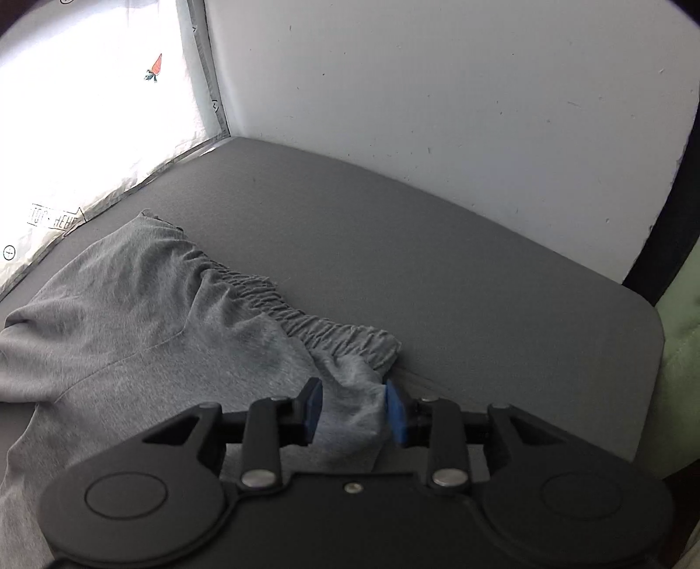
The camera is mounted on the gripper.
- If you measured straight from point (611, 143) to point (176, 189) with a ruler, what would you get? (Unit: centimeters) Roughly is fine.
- 57 cm
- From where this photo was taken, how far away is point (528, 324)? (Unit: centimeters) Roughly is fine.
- 24 cm
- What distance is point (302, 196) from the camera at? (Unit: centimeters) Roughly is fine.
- 39 cm
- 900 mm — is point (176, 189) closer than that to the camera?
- yes
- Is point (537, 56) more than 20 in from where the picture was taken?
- no
